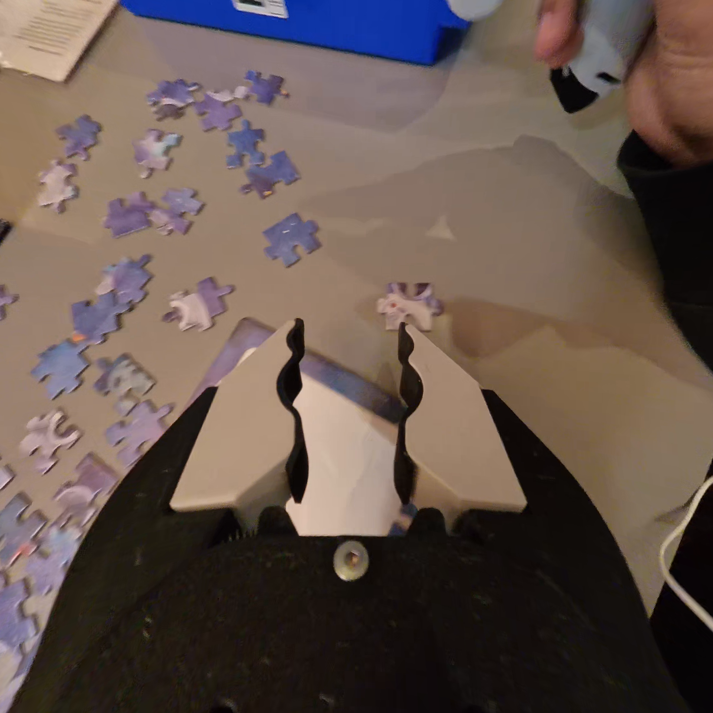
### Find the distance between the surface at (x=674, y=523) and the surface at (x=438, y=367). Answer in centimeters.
16.2 centimetres

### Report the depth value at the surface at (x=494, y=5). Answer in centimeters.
11.8 centimetres

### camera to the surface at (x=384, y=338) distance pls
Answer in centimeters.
18.3 centimetres

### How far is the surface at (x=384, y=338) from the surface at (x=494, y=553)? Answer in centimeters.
13.7 centimetres

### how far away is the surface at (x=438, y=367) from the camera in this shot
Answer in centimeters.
10.4 centimetres

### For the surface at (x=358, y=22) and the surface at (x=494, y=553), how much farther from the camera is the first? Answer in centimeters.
15.0 centimetres

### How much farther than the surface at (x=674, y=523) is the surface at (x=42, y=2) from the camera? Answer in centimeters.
11.2 centimetres

